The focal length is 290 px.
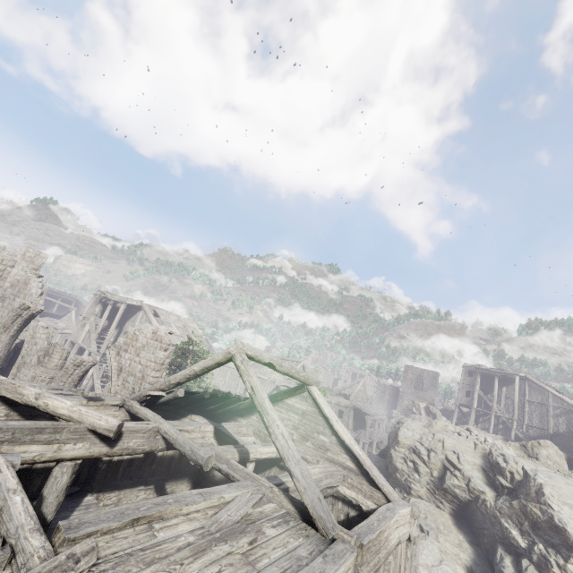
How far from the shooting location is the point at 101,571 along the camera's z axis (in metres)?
3.54

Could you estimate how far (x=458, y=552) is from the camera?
13.6 metres

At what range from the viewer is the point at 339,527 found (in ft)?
19.6

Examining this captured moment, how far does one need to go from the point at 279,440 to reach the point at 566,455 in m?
23.4

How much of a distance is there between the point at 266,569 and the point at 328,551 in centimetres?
144

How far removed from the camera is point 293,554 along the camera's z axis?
197 inches

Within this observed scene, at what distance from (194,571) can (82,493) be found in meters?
8.65

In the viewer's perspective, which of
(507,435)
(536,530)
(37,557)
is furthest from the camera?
(507,435)

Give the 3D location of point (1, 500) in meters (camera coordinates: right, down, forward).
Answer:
(-4.07, 3.06, 4.09)

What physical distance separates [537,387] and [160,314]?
46451 millimetres

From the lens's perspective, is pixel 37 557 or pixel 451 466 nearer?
pixel 37 557

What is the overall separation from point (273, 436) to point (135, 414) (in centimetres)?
595

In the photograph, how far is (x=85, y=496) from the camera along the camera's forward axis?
9602mm

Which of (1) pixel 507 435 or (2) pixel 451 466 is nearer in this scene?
(2) pixel 451 466

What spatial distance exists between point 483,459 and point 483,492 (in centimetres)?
203

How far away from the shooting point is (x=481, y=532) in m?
14.0

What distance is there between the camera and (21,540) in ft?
11.5

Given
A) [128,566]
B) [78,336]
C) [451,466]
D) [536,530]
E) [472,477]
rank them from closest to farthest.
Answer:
[128,566]
[536,530]
[472,477]
[451,466]
[78,336]

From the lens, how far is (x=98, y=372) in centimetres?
2659

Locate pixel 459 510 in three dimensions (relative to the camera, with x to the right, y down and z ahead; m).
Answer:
(9.33, 12.08, 15.44)

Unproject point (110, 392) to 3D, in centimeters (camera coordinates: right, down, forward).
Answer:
(-795, 479, 1295)

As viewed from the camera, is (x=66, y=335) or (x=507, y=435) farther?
(x=507, y=435)

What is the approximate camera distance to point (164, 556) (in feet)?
13.4
